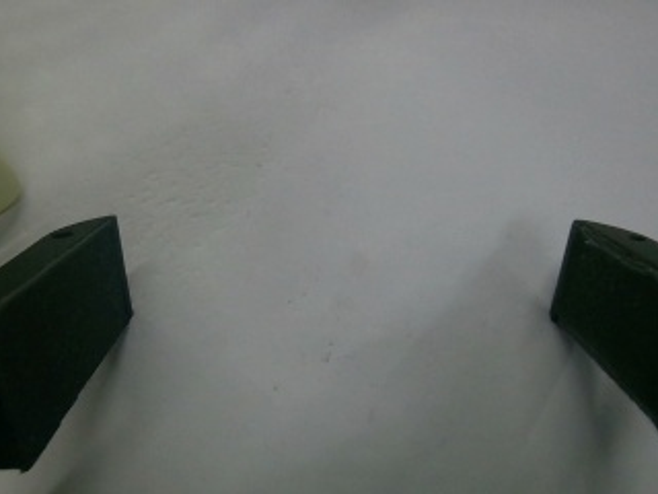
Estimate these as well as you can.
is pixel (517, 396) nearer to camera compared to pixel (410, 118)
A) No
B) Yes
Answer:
B
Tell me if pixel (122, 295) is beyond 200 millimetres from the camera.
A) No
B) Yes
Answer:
A
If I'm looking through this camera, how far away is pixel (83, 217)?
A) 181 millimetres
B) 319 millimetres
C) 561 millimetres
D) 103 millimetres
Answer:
D
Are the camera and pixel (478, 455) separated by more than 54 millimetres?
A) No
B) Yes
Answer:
B
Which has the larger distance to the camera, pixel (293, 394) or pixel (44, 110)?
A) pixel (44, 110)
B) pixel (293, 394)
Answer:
A
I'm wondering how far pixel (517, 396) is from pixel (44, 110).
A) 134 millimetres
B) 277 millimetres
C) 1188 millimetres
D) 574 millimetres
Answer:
A
